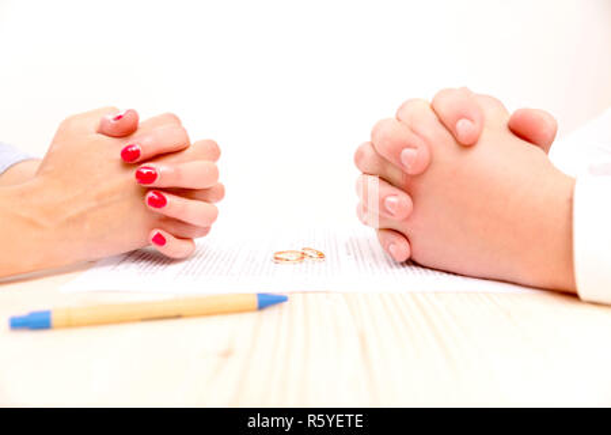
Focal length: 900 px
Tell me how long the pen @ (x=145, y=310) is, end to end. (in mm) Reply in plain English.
I'd say 141 millimeters.
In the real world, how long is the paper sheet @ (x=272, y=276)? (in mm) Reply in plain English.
I'd guess 277 millimeters.
